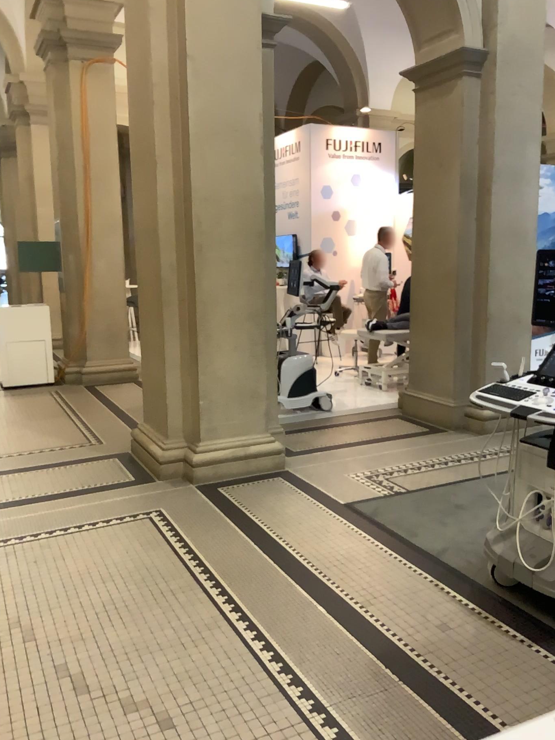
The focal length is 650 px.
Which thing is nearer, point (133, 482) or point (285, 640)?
point (285, 640)

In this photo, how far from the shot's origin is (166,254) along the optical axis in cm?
447

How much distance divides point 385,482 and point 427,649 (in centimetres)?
190

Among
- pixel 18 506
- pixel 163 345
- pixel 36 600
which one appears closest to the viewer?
pixel 36 600

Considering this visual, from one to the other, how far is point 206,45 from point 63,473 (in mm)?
3079

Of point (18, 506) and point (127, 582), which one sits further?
point (18, 506)

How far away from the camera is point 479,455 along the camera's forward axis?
4.95 meters

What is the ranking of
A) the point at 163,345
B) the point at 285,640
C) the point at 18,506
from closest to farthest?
the point at 285,640 → the point at 18,506 → the point at 163,345

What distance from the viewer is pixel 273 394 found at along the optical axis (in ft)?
15.8

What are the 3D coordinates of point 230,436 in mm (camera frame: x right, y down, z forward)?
(-340, 485, 4708)

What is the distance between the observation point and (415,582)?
309 cm

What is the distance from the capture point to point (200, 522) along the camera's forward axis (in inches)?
151

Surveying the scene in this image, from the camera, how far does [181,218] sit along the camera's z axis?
4.31 metres

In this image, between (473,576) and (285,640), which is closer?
(285,640)

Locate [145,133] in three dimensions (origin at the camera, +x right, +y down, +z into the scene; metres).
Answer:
(-0.93, -1.66, 4.53)

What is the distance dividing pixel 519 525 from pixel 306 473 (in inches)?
73.9

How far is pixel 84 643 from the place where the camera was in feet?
8.70

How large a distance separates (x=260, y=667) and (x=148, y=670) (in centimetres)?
43

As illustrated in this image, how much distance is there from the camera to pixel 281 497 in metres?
4.19

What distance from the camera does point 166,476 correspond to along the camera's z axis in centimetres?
458

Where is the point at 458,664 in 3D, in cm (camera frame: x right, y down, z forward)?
(68, 111, 246)

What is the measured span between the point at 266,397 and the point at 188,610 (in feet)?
6.89

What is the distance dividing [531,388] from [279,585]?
1.46 metres
